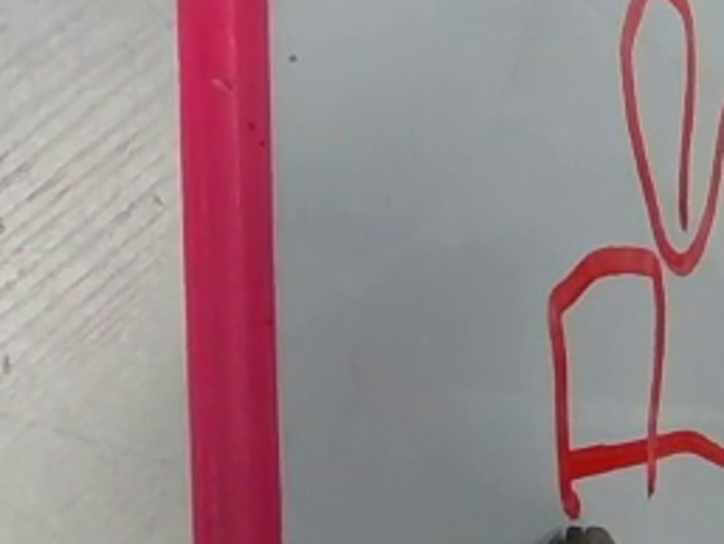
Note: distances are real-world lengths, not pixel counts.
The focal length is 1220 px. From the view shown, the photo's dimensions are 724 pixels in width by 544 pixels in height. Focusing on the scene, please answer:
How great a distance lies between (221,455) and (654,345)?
0.270 feet

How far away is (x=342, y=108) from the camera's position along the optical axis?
4.45 inches

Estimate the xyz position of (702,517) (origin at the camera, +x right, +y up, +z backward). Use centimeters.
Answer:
(5.2, -3.7, -17.8)

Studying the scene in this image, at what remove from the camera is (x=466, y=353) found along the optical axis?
0.128m

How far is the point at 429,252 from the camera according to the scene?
0.123 meters

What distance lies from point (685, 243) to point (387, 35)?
0.072m

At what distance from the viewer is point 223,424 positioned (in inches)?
3.99

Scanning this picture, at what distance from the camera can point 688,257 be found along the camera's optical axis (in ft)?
0.574

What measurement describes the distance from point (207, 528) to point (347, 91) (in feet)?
0.135

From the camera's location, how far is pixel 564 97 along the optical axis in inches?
5.74

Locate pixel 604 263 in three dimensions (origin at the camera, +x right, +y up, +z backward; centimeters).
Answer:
(3.1, 0.1, -15.3)

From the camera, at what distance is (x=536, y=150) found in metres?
0.141

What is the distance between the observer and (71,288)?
305 mm

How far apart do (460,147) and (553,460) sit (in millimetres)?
40

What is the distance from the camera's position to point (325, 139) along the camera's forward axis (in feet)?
0.363

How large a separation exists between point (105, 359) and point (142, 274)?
0.023 meters

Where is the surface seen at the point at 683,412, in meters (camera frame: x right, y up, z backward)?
(0.047, -0.020, -0.173)

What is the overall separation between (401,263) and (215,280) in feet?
0.077
